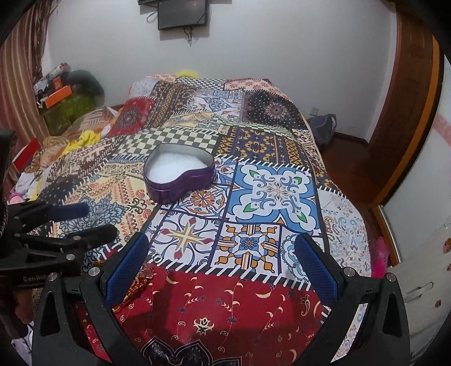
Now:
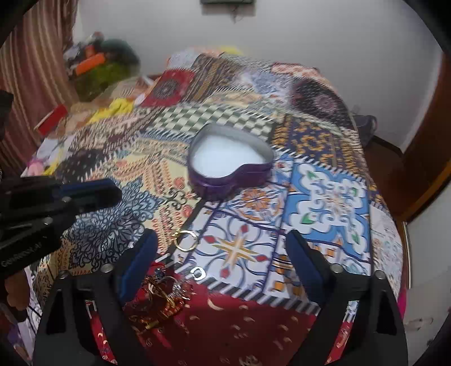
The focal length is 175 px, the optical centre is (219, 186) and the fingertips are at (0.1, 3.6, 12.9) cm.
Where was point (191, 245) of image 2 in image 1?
[151, 237]
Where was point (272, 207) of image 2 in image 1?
[217, 203]
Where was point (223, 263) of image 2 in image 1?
[176, 247]
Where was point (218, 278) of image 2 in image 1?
[173, 259]
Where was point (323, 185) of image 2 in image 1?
[265, 179]
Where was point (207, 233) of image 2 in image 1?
[162, 227]
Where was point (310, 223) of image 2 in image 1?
[252, 211]
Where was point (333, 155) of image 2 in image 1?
[276, 153]
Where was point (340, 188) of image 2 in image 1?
[282, 179]
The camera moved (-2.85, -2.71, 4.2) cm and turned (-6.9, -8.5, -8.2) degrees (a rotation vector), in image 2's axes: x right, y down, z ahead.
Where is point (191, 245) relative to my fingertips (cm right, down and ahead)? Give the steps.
Same point in image 1: (151, 237)
Lens distortion: small
Without the rotation = (151, 237) rotated by (6.9, 8.5, 8.2) degrees = (176, 205)
Shift in y = 205 - 245 = -40 px
Pixels from centre = 205 - 186 = 19 px
Depth = (focal length · move down - pixels from centre · move ahead) / shift = (175 · (-2.71) - 19 · 4.2) / (-40) = (-474.25 - 79.8) / (-40) = -554.05 / (-40) = 13.9 cm
Right of the camera ≈ -2.4 cm
Down from the camera ≈ 4.9 cm
Offset = (right, down, depth) - fingertips = (-2.4, 4.9, 13.9) - (0.1, 3.6, 12.9) = (-2.5, 1.3, 1.0) cm
Between the fingers? maybe
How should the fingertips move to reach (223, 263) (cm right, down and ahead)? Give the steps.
Same point in image 1: (176, 247)
Lens distortion: small
Without the rotation = (176, 247) rotated by (6.9, 8.5, 8.2) degrees = (197, 218)
Shift in y = 218 - 263 = -45 px
Pixels from centre = 218 - 186 = 32 px
Depth = (focal length · move down - pixels from centre · move ahead) / shift = (175 · (-2.71) - 32 · 4.2) / (-45) = (-474.25 - 134.4) / (-45) = -608.65 / (-45) = 13.5 cm
Right of the camera ≈ 0.3 cm
Down from the camera ≈ 6.4 cm
Offset = (right, down, depth) - fingertips = (0.3, 6.4, 13.5) - (0.1, 3.6, 12.9) = (0.2, 2.8, 0.6) cm
Between the fingers? no
